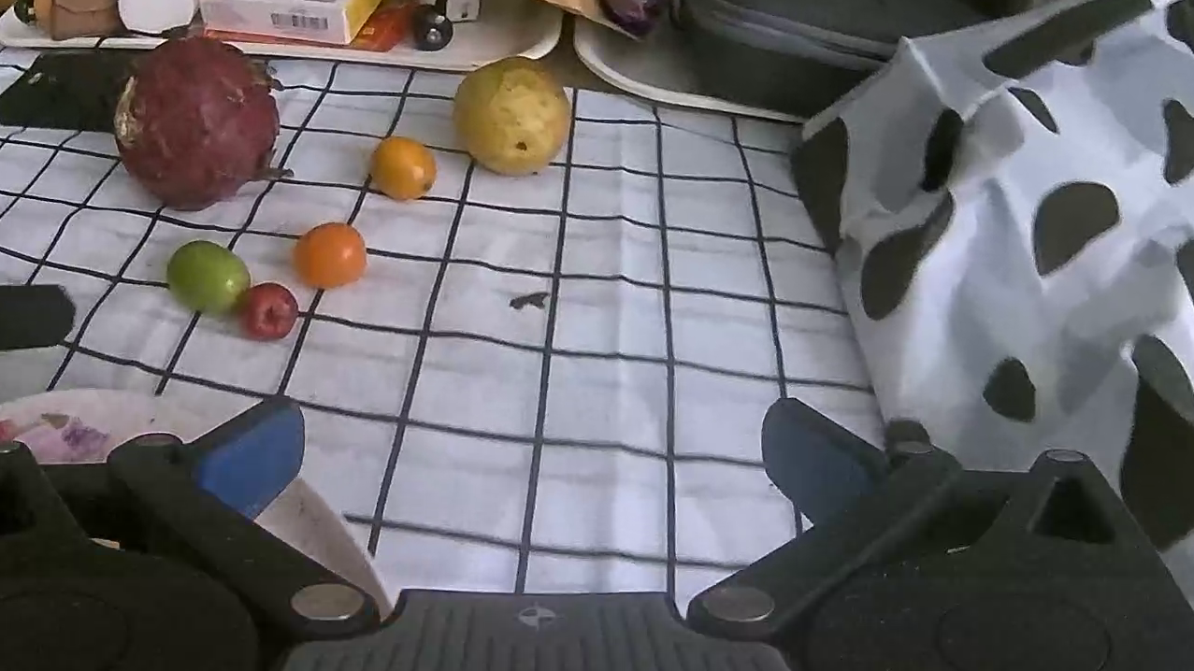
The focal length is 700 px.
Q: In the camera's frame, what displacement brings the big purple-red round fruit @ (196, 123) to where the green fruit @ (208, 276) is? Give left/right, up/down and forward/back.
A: 1.5 cm right; 6.1 cm down; 1.6 cm back
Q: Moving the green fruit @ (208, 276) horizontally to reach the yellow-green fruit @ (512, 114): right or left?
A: Right
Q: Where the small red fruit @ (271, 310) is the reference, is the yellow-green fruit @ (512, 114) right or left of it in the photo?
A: Right
